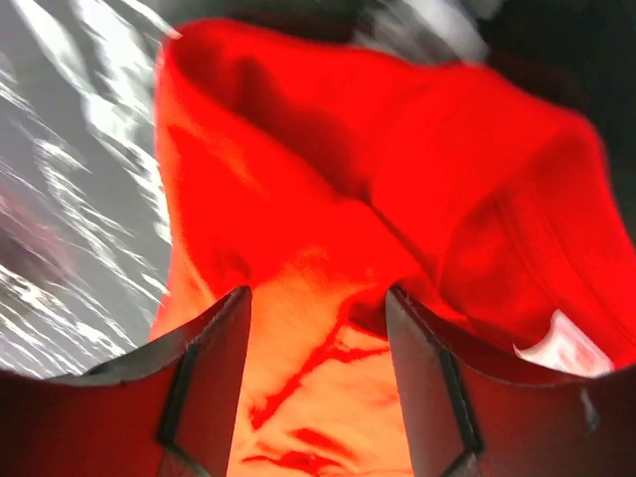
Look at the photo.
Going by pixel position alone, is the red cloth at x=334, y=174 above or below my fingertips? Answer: above
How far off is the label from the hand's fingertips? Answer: approximately 8.5cm
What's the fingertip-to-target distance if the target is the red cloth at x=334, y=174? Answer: approximately 5.2cm
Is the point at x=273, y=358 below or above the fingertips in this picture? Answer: below
